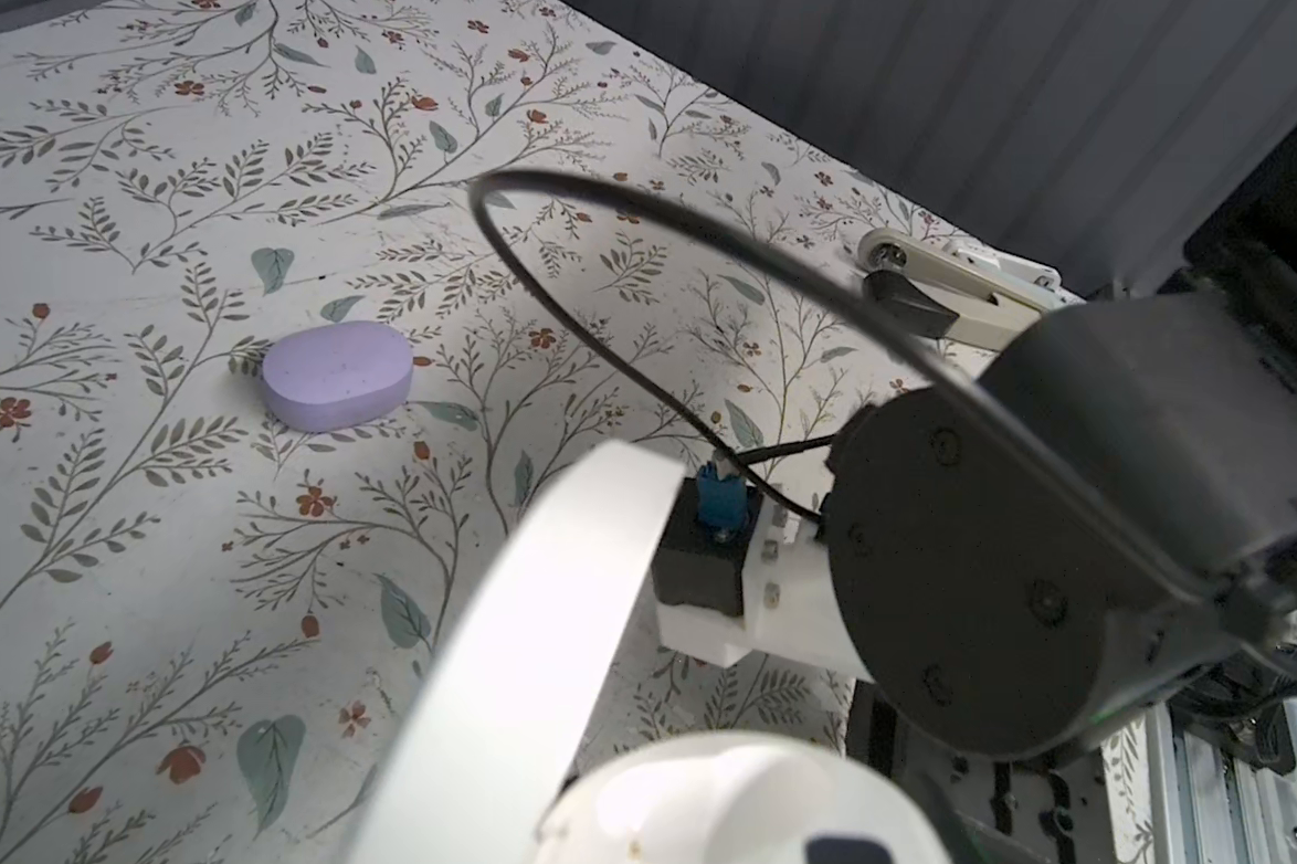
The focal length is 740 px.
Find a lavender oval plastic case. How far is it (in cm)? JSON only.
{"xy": [338, 372], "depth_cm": 32.1}
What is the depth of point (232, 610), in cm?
27.5
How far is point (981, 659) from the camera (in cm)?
10.9
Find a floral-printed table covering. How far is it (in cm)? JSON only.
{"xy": [65, 611], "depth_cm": 25.7}
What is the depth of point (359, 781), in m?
0.257
